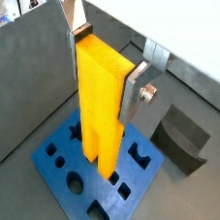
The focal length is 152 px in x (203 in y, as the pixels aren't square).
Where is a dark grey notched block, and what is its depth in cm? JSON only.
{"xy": [182, 140], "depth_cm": 43.5}
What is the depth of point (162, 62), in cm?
9.2
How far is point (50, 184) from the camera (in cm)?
32.4
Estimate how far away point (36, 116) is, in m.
0.429
